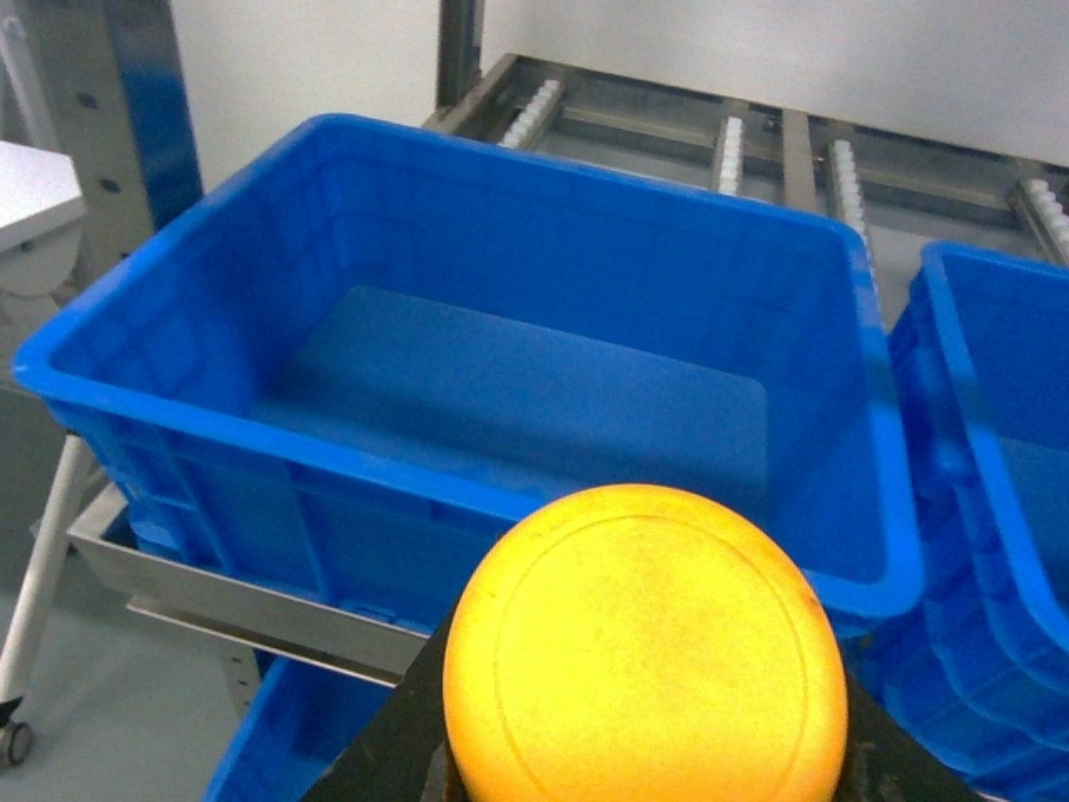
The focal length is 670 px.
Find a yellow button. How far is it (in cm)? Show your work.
Pixel: (643, 652)
Endpoints: (448, 643), (834, 643)
Size in pixels = 834 - 448 = 386 px
Real size ≈ 4.0 cm
Depth = focal length * real size / size in pixels = 670 * 4.0 / 386 = 6.9 cm
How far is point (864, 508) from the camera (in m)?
0.330
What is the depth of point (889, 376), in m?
0.377
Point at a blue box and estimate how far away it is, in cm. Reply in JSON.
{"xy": [406, 335], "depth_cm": 58.2}
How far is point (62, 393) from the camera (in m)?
0.296
